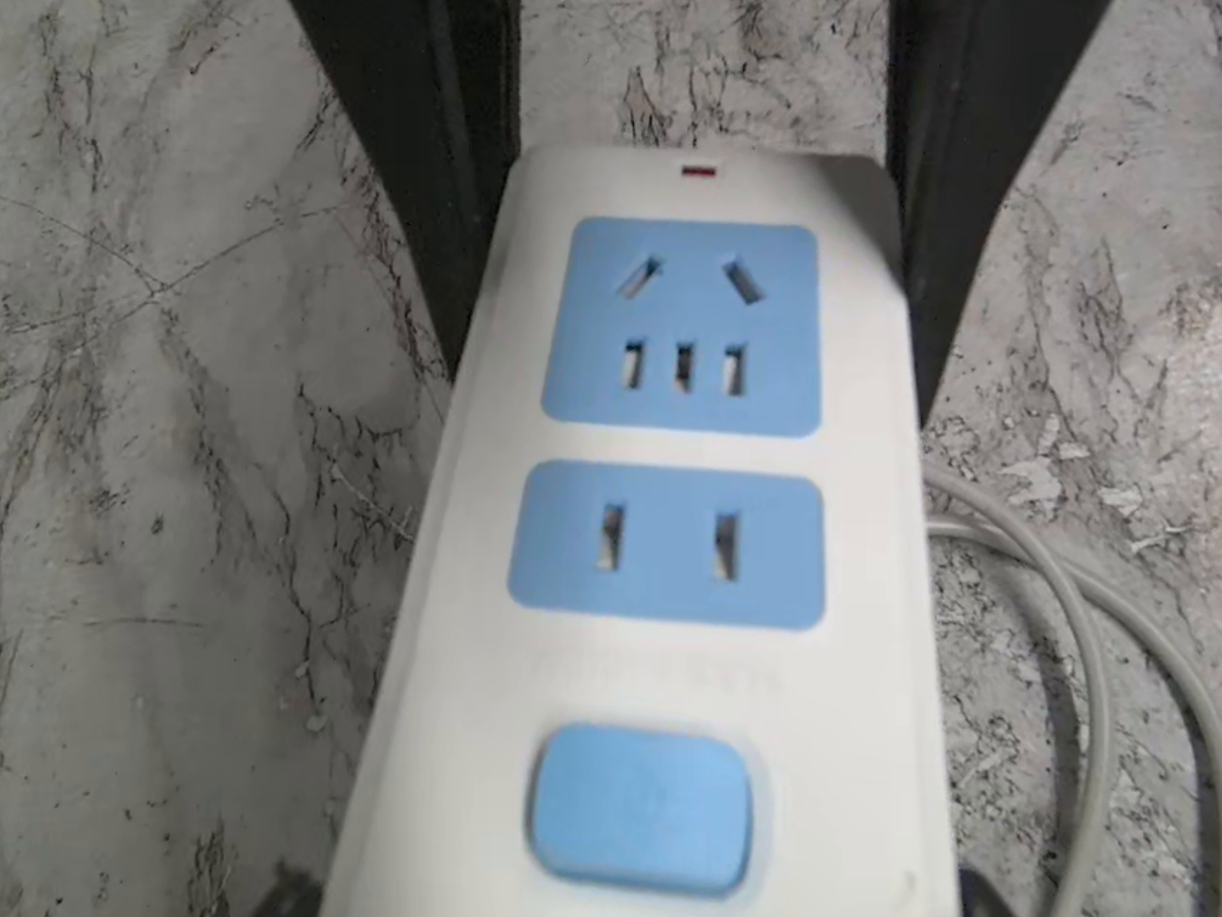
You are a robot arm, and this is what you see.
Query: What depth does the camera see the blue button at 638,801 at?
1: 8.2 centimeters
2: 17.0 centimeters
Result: 1: 8.2 centimeters
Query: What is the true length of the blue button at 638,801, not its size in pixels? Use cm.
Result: 1.9 centimeters
